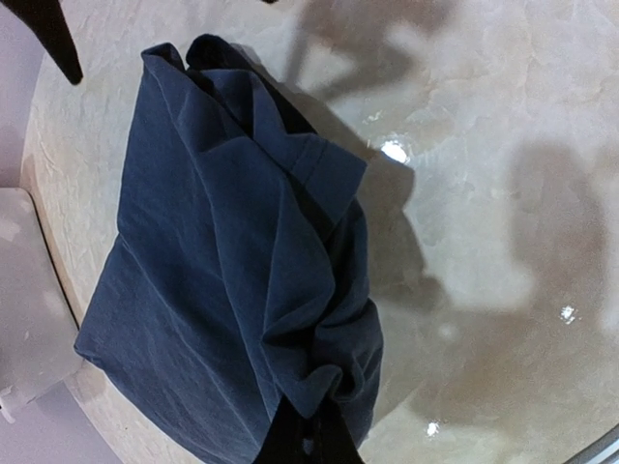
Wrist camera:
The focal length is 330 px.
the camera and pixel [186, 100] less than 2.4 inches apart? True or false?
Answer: False.
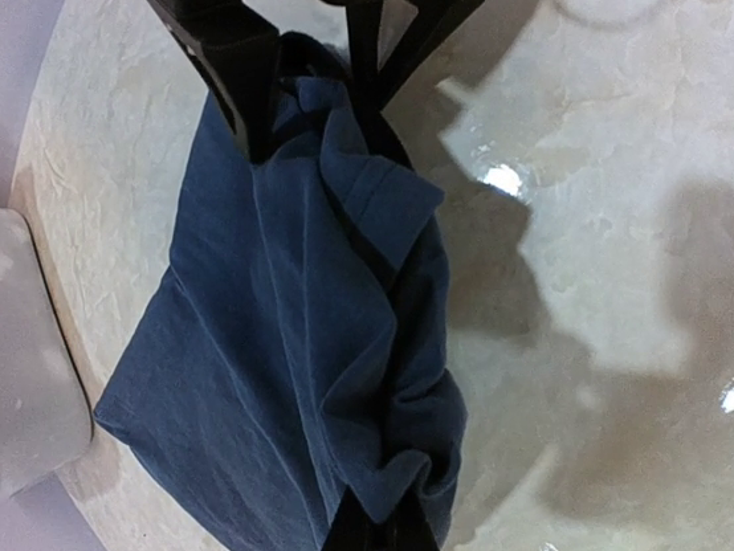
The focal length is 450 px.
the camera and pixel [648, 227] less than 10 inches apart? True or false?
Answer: True.
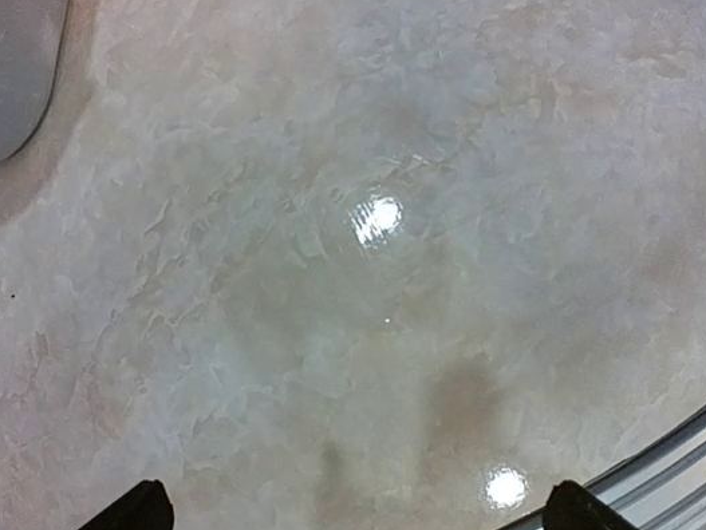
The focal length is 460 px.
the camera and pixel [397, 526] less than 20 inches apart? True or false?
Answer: True.
